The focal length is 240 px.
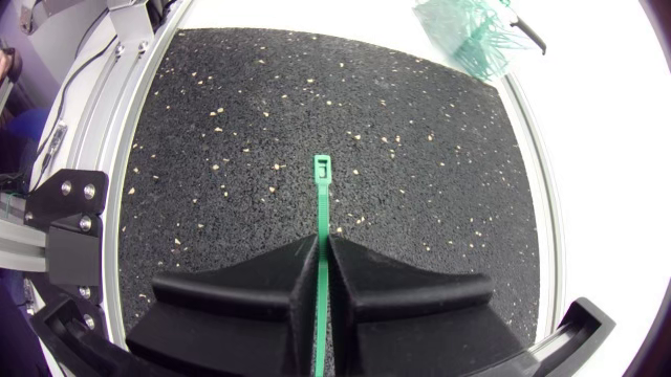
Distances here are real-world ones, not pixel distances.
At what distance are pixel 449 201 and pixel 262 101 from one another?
23.9 centimetres

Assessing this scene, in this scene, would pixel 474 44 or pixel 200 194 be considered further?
pixel 474 44

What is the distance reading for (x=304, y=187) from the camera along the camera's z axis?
0.711ft

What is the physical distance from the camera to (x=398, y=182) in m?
0.24

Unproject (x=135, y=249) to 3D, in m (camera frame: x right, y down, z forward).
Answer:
(-0.172, 0.066, 0.158)

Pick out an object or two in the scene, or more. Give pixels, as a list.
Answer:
- tie (322,199)

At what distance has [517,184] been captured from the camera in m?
0.31

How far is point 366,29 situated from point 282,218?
0.33 metres

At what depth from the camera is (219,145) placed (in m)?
0.21

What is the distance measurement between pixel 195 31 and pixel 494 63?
19.67 inches

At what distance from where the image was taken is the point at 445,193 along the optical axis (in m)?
0.26

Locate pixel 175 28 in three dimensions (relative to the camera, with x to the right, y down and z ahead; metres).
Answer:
(-0.209, -0.206, 0.235)

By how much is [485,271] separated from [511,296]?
0.284 feet

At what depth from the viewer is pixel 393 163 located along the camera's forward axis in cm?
25.0

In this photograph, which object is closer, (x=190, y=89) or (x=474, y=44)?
(x=190, y=89)

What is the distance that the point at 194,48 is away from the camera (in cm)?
23.6

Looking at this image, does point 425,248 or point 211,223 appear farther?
point 425,248

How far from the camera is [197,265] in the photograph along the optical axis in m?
0.17
